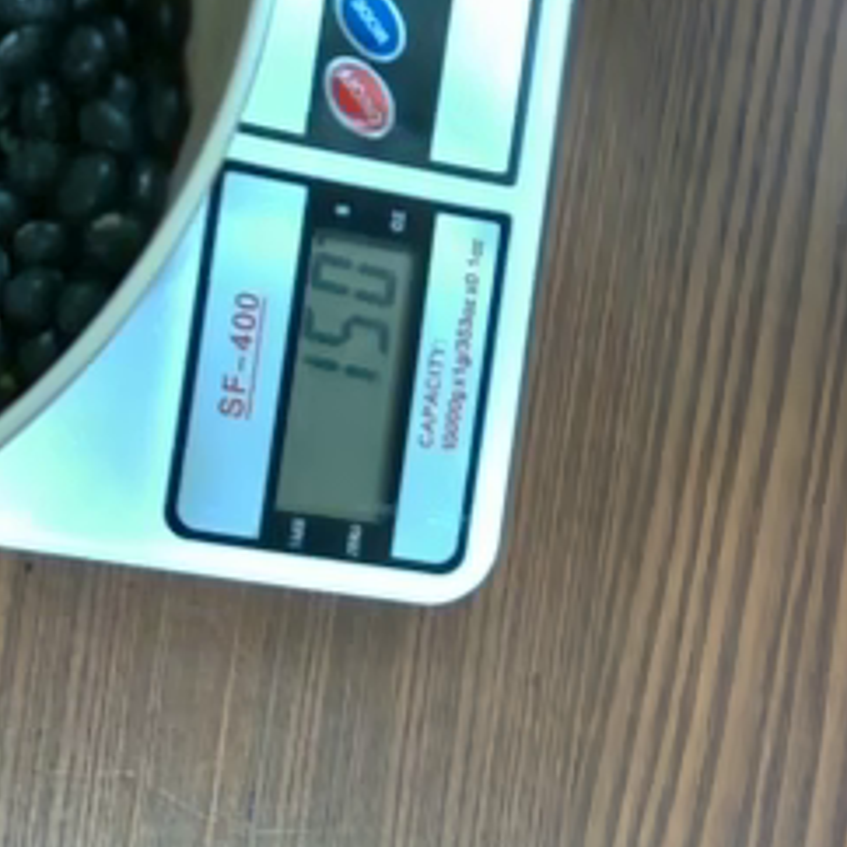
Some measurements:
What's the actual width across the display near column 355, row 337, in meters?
0.02
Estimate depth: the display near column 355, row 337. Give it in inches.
8
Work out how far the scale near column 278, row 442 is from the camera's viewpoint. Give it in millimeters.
203
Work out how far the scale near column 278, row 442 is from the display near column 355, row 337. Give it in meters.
0.02
